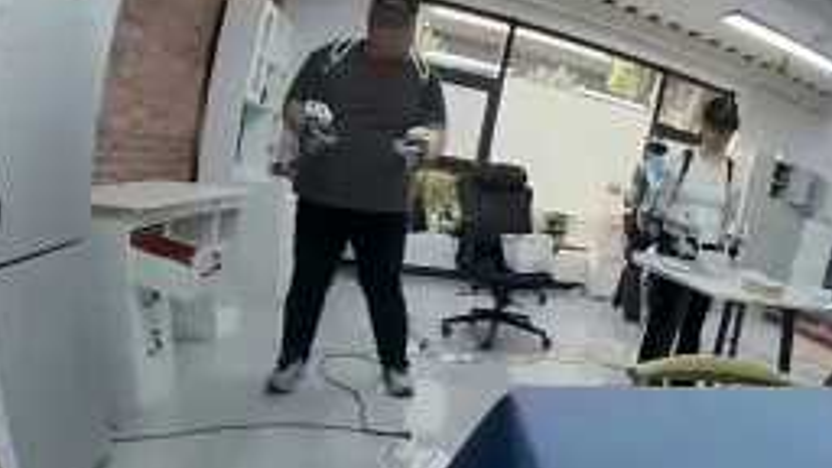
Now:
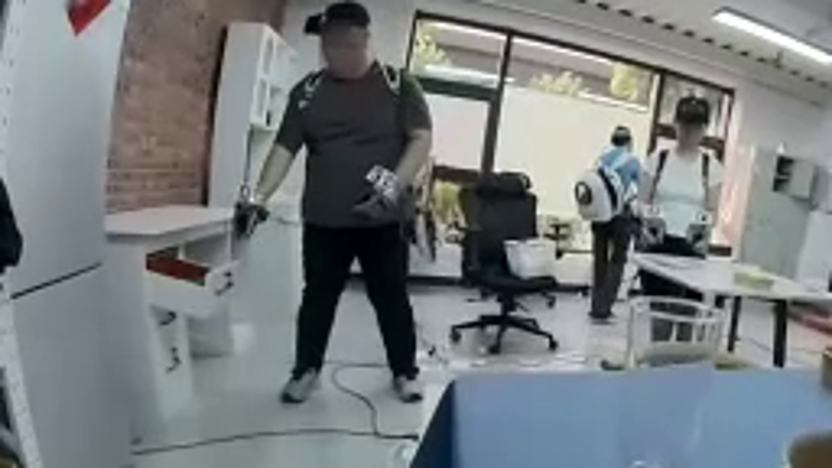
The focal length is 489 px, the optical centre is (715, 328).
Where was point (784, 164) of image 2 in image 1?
[782, 170]
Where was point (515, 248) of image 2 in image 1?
[511, 242]
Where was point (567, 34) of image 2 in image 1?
[570, 27]
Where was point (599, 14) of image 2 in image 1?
[605, 9]
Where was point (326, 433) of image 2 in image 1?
[313, 428]
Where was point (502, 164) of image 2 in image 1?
[498, 155]
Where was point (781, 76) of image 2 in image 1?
[784, 82]
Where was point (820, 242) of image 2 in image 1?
[814, 250]
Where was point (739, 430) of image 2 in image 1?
[829, 456]
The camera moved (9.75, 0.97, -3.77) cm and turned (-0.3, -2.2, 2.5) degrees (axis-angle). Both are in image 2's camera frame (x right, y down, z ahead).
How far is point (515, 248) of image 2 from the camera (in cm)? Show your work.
Same point in image 1: (511, 242)
Lens distortion: too large to triangulate
Estimated depth ≈ 295.8 cm
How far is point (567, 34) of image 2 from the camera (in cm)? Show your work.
Same point in image 1: (570, 27)
Lens distortion: too large to triangulate
Estimated depth ≈ 419.8 cm
